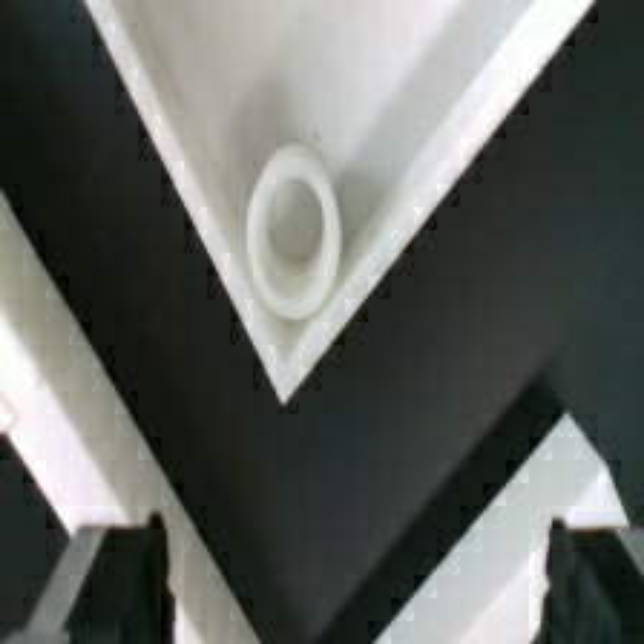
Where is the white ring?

The white ring is inside the corner of a white tray-like shape.

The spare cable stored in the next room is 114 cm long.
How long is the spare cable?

The spare cable is 114 cm long.

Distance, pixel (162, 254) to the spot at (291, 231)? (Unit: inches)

I get 2.1 in.

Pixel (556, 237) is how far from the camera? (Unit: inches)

The camera is 7.5 in from pixel (556, 237).

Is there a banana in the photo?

No, there is no banana in the photo.

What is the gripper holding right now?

Nothing is held between the gripper's fingers.

